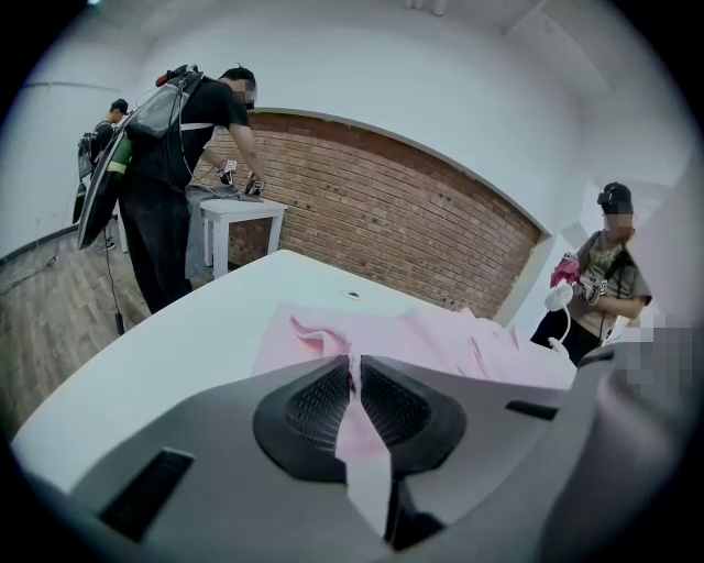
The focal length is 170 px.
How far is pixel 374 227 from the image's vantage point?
1.21 metres

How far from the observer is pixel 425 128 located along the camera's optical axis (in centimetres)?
80.6

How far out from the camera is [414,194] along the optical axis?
1.09 meters

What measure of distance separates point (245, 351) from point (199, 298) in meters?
0.10

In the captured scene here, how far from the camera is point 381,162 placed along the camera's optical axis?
3.356 ft

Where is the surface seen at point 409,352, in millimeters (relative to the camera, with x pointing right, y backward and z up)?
(72, -195, -100)

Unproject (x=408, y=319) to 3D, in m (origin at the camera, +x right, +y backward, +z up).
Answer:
(0.094, -0.269, -0.076)

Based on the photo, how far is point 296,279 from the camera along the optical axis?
0.940 feet

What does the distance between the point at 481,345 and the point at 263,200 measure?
1.32 m

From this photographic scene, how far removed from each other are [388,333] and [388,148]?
1242 millimetres

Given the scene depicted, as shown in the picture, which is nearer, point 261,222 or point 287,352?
point 287,352

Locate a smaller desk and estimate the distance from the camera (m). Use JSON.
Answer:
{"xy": [238, 214], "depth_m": 0.665}

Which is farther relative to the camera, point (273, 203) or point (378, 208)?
point (378, 208)

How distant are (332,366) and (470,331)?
13.03 inches

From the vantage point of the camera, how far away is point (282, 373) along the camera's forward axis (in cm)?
7.7

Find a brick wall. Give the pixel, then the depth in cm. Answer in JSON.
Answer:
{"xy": [418, 209], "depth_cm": 112.8}

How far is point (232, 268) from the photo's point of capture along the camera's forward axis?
1.42m

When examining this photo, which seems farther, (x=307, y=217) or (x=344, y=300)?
(x=307, y=217)

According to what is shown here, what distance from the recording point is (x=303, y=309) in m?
0.22
